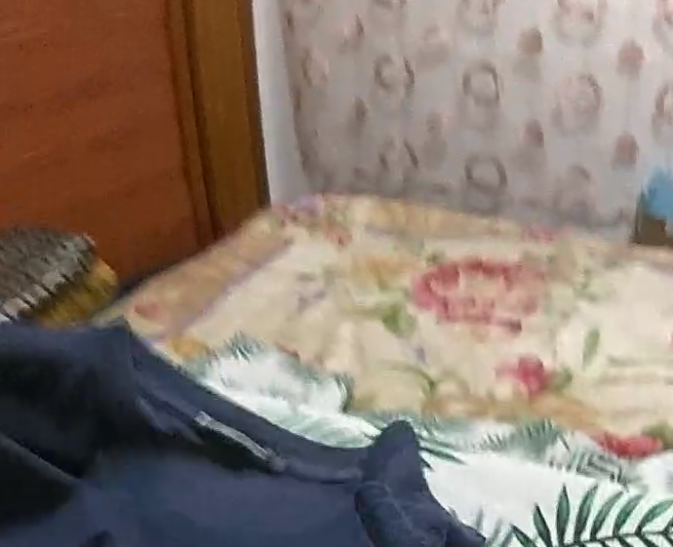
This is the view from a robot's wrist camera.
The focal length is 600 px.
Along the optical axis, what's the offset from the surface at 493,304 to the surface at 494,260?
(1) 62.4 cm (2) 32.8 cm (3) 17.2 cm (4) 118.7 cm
3
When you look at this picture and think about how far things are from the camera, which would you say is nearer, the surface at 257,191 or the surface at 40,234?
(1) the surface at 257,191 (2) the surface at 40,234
2
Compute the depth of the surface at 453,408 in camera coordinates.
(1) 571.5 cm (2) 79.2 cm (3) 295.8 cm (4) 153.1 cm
2
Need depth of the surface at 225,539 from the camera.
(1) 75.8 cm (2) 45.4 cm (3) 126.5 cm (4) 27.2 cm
4
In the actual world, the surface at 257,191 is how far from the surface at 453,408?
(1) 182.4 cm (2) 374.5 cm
1
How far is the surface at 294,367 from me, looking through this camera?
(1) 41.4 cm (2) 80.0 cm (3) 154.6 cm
2
